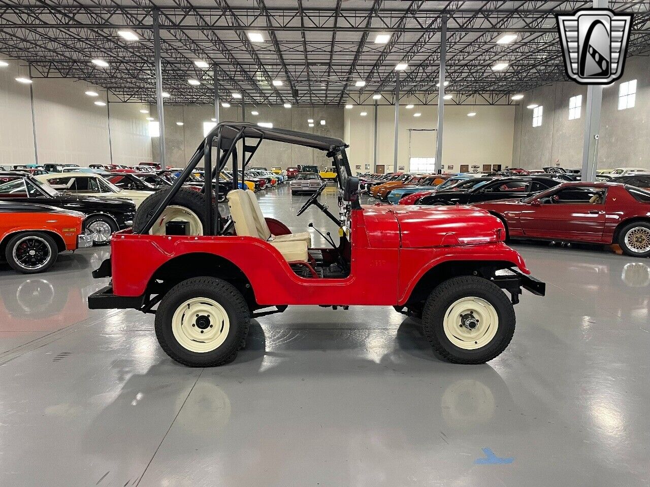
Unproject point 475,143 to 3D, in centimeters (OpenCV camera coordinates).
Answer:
(1459, -972, 4178)

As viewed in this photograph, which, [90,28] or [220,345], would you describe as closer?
[220,345]

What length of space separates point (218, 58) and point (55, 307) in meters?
28.0

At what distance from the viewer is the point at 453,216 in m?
3.84

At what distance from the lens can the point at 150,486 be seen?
90.4 inches

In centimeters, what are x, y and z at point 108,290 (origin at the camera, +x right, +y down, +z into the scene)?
(-192, 42, 382)

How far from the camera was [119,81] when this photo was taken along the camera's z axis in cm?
3700

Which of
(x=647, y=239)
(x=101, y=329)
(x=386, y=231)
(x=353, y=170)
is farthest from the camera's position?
(x=353, y=170)

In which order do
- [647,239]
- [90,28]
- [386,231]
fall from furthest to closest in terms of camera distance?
[90,28] > [647,239] > [386,231]

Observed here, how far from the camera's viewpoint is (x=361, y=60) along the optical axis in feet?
93.8

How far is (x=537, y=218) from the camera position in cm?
898

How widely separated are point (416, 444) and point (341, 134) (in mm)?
46217

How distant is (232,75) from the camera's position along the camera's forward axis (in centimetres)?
3388

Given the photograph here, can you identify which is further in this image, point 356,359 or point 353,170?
point 353,170

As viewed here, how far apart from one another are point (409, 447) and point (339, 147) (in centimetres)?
264

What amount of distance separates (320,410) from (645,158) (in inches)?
1102

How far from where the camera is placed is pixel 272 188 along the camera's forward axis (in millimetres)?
32750

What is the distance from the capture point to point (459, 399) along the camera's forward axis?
3.18 m

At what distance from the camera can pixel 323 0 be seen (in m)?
18.4

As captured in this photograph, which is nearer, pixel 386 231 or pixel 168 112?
pixel 386 231

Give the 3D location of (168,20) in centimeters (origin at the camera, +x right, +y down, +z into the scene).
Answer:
(-745, -1061, 2050)

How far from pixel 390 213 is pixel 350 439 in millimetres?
1971

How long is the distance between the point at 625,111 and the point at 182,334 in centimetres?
2964
